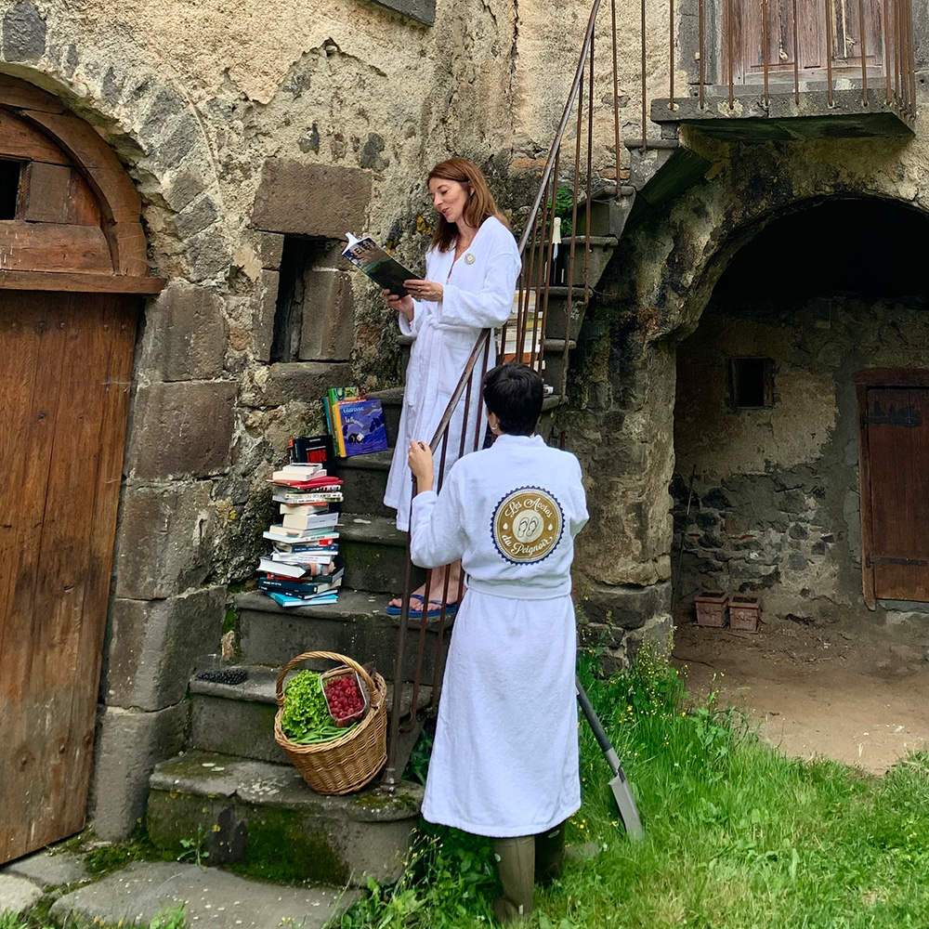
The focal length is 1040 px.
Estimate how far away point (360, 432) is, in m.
4.752
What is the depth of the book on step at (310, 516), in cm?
430.5
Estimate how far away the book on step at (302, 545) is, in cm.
431.2
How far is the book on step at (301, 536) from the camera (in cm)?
429.7
